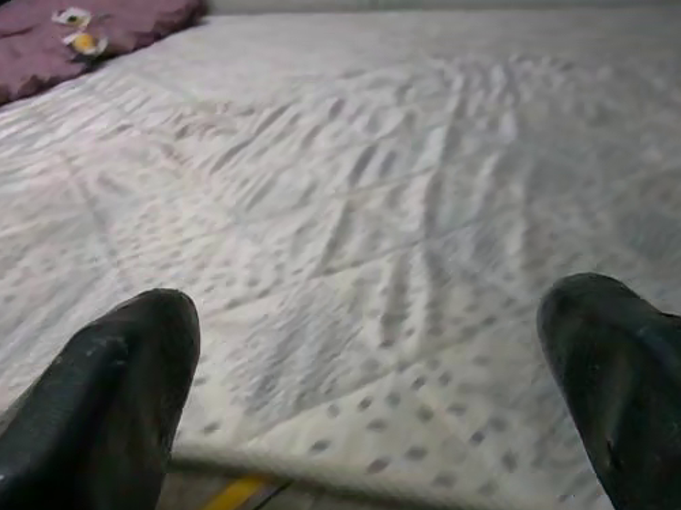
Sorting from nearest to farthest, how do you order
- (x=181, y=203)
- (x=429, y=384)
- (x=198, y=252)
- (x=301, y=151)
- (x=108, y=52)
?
1. (x=429, y=384)
2. (x=198, y=252)
3. (x=181, y=203)
4. (x=301, y=151)
5. (x=108, y=52)

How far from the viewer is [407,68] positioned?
87.6 cm

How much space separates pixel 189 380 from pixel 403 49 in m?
0.992

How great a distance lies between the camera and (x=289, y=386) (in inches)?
11.34

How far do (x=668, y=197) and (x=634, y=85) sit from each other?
1.130 feet

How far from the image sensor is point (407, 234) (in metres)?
0.422

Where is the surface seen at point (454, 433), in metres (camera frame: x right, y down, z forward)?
(0.053, 0.084, 0.257)

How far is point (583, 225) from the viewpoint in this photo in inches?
16.72

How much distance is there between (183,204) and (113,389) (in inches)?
17.49

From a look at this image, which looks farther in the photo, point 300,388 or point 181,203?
point 181,203

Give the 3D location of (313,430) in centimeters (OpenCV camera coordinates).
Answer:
(-1.3, 8.5, 26.3)

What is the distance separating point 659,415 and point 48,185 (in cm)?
59.2

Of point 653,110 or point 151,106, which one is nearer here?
point 653,110

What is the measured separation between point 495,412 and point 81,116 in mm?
701

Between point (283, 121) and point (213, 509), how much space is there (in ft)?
1.675

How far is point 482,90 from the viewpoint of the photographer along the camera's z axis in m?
0.748

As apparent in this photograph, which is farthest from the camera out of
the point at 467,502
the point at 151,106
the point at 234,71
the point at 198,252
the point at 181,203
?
the point at 234,71

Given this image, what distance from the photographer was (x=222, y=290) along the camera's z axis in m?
0.368

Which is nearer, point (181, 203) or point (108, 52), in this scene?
point (181, 203)

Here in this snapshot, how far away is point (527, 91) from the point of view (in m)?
0.732

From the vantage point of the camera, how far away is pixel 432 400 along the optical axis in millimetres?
275

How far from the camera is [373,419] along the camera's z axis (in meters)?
0.266

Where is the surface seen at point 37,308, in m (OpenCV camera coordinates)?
(-0.202, 0.036, 0.365)
